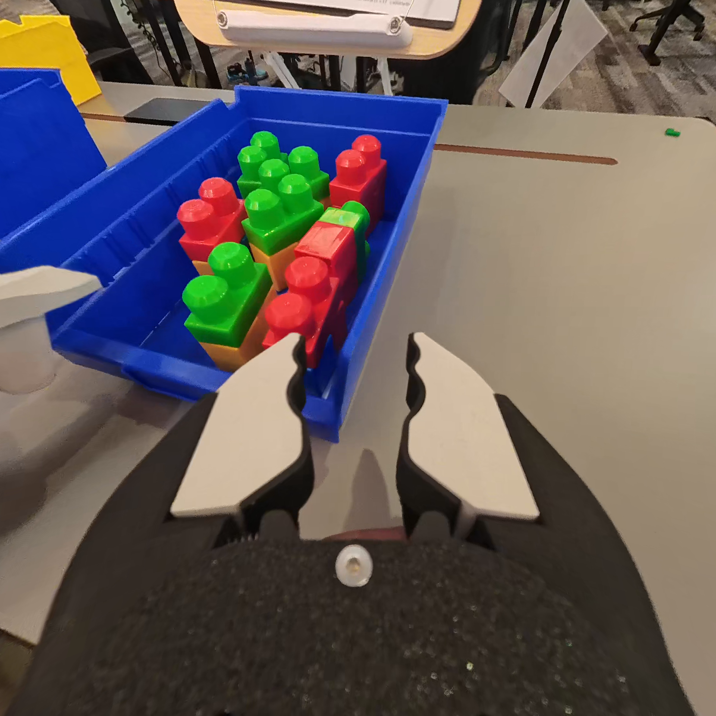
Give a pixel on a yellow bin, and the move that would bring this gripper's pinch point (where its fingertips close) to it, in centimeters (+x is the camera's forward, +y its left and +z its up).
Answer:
(46,50), offset (36.2, 52.3, 50.8)

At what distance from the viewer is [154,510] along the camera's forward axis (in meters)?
0.061

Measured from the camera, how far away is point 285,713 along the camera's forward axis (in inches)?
1.42

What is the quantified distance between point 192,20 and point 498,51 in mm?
1769

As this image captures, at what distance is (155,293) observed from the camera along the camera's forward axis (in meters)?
0.255

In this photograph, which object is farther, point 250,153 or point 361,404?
point 250,153

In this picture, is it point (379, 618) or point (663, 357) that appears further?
point (663, 357)

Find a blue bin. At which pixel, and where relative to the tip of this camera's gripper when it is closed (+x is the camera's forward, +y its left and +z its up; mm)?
[341, 410], offset (15, 8, -37)

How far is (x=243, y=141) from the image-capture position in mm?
315

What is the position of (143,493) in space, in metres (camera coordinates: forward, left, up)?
(0.064, 0.046, -0.029)

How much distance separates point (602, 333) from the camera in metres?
0.246

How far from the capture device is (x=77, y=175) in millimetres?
391

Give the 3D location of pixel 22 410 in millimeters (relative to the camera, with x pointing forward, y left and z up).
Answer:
(224, 250, -39)

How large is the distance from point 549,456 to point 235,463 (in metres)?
0.075

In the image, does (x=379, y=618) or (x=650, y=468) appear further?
(x=650, y=468)

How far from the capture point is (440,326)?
25.7 cm

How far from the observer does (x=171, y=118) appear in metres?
0.526

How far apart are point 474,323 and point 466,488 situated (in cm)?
21.5

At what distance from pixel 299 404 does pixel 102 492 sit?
180 mm
